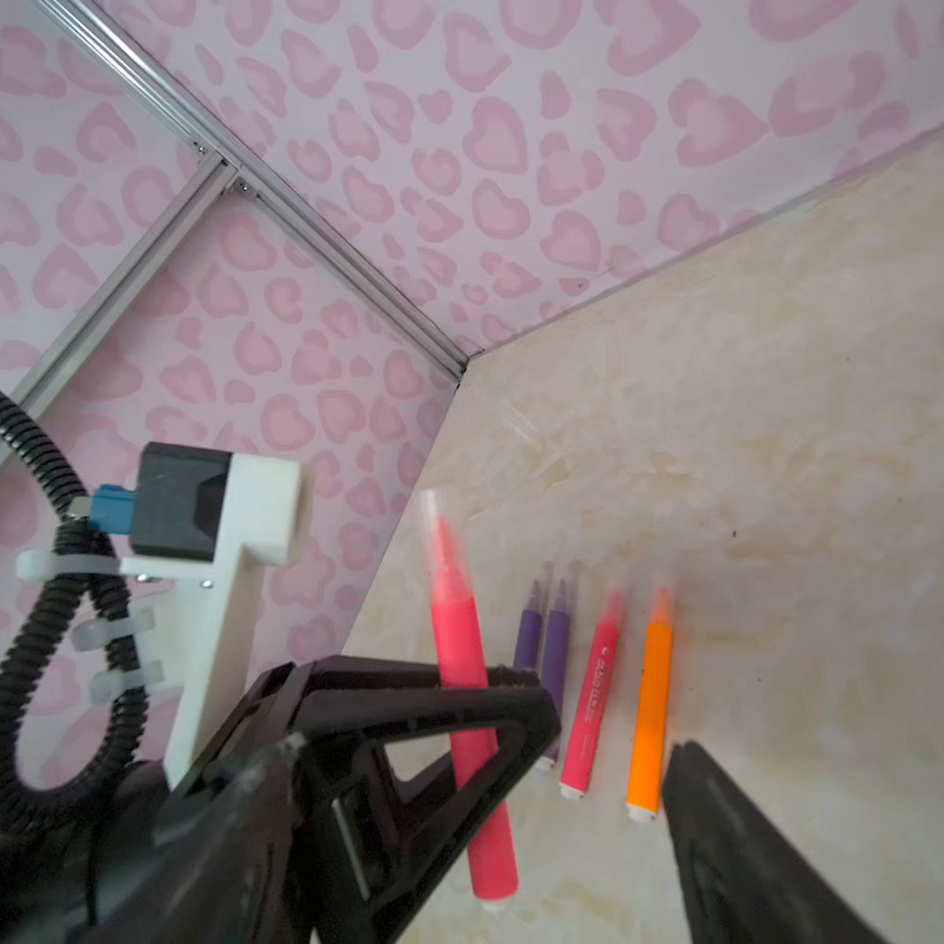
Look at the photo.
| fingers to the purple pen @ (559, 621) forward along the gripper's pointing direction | 0.234 meters |
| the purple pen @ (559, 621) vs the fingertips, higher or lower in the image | higher |
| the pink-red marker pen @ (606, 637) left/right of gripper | right |
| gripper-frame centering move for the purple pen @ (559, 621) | right 0.065 meters; down 0.173 meters |
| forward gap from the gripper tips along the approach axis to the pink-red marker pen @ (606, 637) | 0.201 meters |
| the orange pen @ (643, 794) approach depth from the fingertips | 0.113 meters |
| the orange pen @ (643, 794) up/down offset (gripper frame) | down 0.177 meters |
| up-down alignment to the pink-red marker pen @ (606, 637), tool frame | down 0.157 meters |
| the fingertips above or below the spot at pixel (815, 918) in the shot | above |
